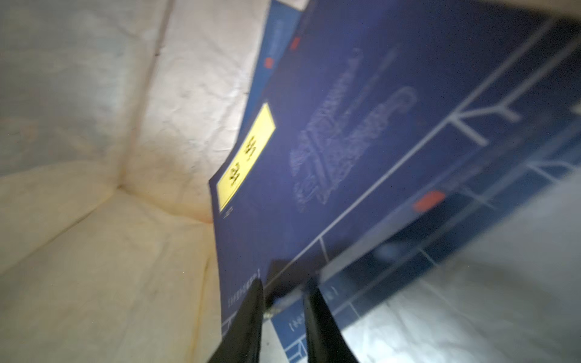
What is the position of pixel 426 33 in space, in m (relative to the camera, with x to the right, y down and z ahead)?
(0.042, -0.040, 0.060)

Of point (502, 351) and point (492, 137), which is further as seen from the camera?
point (502, 351)

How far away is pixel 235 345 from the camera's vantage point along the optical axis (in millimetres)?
60

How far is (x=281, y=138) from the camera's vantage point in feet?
0.405

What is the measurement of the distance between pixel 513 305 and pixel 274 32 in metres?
0.198

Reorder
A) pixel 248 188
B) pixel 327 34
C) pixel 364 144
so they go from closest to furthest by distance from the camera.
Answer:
pixel 364 144, pixel 327 34, pixel 248 188

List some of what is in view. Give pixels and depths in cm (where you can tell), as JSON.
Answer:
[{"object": "navy book", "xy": [346, 141], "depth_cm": 8.4}, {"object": "bag", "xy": [94, 220]}]

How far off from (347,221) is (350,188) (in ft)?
0.041

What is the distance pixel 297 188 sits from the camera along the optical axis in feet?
0.359

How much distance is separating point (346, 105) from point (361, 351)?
0.438 feet

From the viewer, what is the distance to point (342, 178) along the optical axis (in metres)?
0.086

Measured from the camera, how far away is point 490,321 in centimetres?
9.5

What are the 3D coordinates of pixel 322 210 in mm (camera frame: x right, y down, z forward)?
(18, 14, 94)

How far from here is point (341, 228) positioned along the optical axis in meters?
0.085

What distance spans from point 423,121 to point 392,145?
0.036 feet

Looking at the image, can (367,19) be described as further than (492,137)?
Yes

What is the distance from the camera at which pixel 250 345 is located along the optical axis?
63 millimetres

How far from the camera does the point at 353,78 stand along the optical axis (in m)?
0.082
